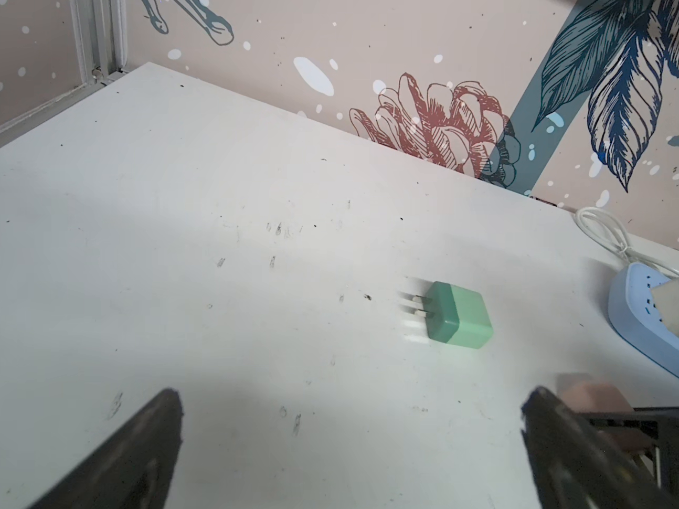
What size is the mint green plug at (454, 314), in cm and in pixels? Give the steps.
True size ≈ 5.2 cm
Edge pixels: (424, 308), (489, 321)
Apparent size = √((489 - 424)² + (321 - 308)²) = 66 px
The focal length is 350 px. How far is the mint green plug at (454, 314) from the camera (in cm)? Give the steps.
Depth = focal length · true size / apparent size = 350 · 5.2 / 66 = 27.6 cm
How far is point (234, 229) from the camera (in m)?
0.307
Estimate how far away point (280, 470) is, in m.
0.193
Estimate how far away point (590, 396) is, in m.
0.296
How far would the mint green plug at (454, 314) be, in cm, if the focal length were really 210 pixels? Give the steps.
Depth = focal length · true size / apparent size = 210 · 5.2 / 66 = 16.5 cm
